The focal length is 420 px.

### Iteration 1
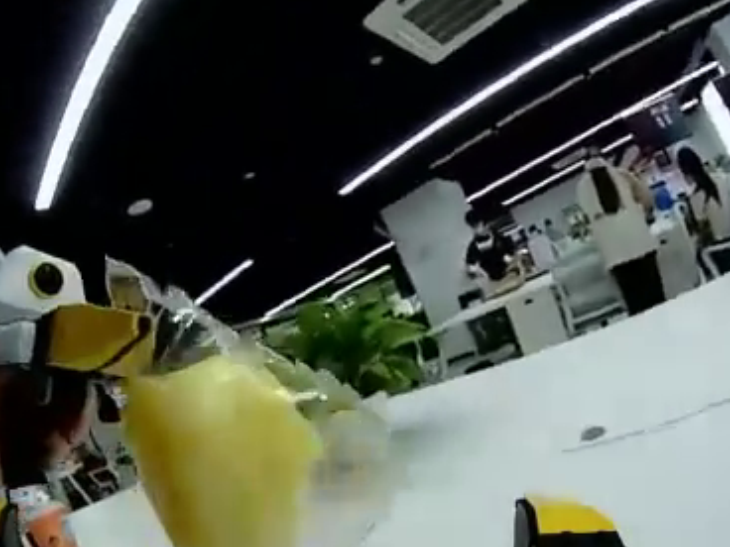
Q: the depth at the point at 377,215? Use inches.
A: Approximately 233.2 inches
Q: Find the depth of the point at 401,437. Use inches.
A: Approximately 33.1 inches
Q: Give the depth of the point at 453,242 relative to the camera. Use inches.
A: Approximately 219.2 inches
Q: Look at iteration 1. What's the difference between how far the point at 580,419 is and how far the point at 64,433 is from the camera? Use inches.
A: Approximately 14.1 inches
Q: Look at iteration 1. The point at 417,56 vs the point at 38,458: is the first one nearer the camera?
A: Nope

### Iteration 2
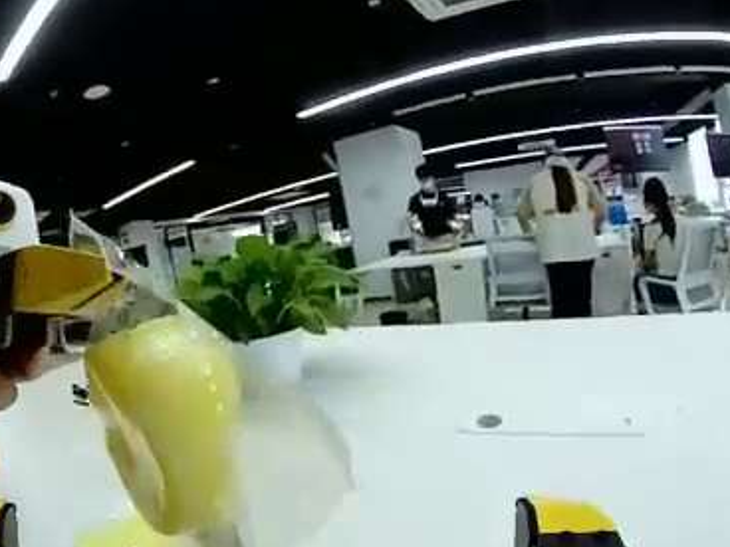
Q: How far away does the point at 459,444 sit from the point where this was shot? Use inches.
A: Approximately 20.2 inches
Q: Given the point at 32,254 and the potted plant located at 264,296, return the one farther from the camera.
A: The potted plant located at 264,296
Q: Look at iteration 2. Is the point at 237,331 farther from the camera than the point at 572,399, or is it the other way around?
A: The point at 237,331
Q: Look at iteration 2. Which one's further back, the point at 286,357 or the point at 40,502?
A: The point at 286,357
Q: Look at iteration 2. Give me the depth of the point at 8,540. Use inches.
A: Approximately 2.3 inches
